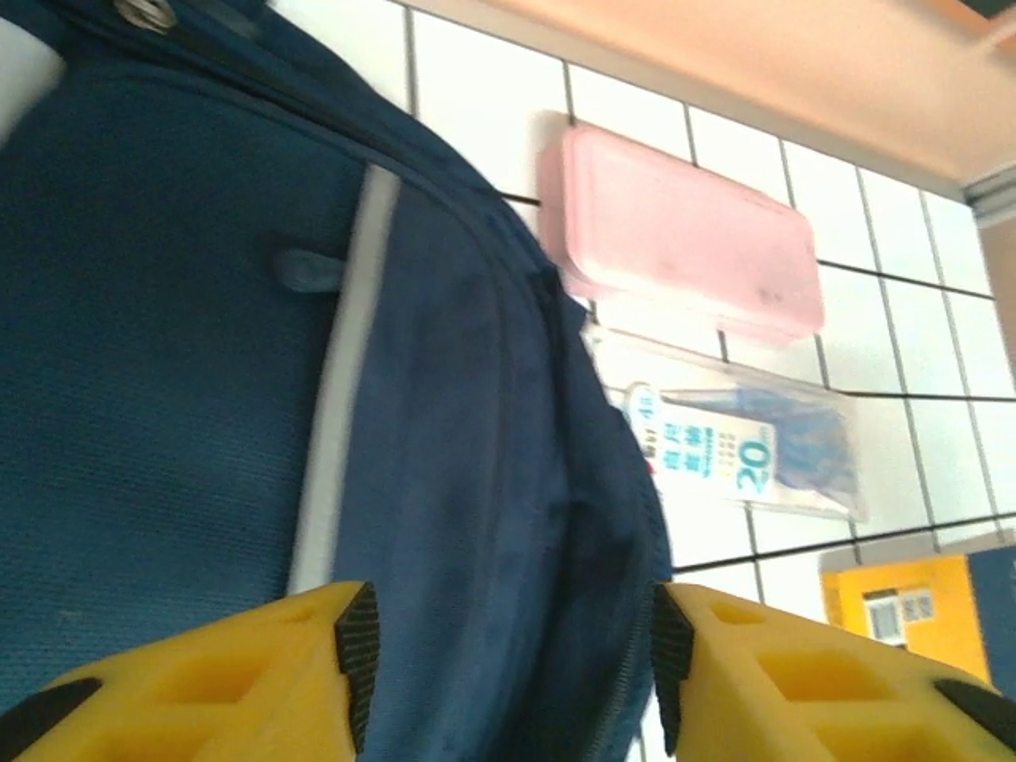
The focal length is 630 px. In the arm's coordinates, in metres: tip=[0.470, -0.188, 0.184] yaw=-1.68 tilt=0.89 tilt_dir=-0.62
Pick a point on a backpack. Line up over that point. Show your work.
Backpack: at (294, 361)
Where the gripper would land: (328, 592)
Gap right in the picture ~ -0.014 m
Gap up in the picture ~ 0.067 m
Picture right, in the arm's axes = (cos(yaw), sin(yaw)) = (cos(-1.68), sin(-1.68)) = (-0.109, -0.994)
Picture up, in the arm's axes = (-sin(yaw), cos(yaw)) = (0.994, -0.109)
Move = gap right * picture right + gap up * picture up = -0.014 * (-0.109, -0.994) + 0.067 * (0.994, -0.109) = (0.068, 0.007) m
Goal = tip + move = (0.470, -0.188) + (0.068, 0.007) = (0.538, -0.181) m
Length of the move = sqrt(0.068**2 + 0.007**2) = 0.068 m
Lined up before the move (within 0.02 m)? 0.068 >= 0.02, so no
